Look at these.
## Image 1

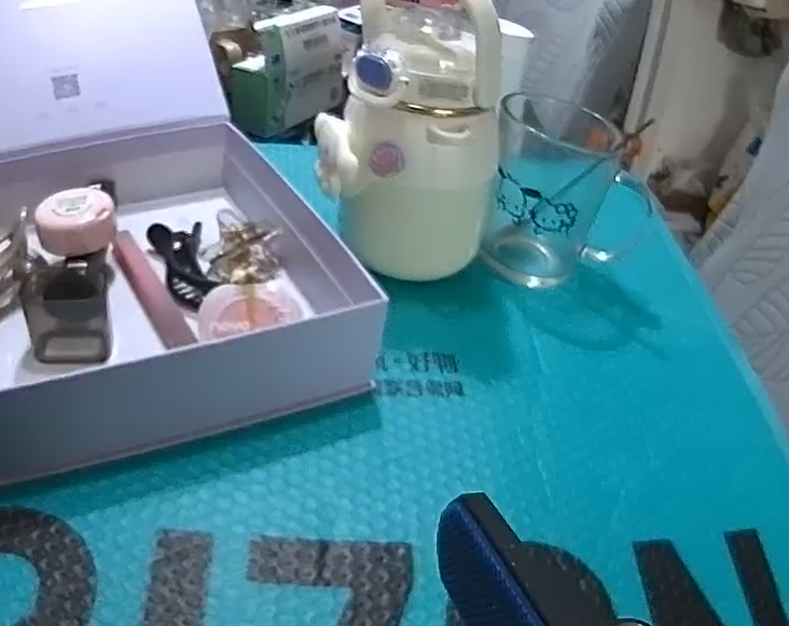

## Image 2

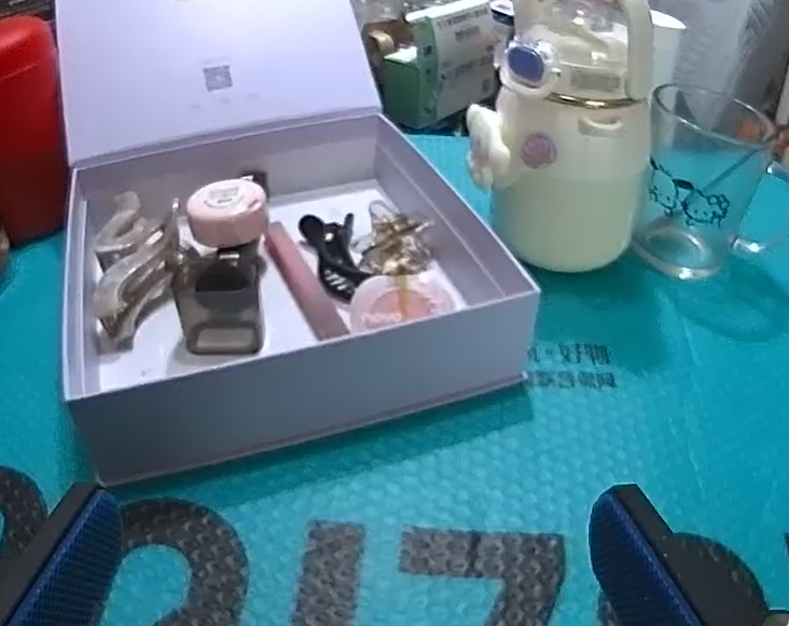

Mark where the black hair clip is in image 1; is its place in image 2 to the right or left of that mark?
Right
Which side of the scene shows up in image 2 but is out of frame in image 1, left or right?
Left
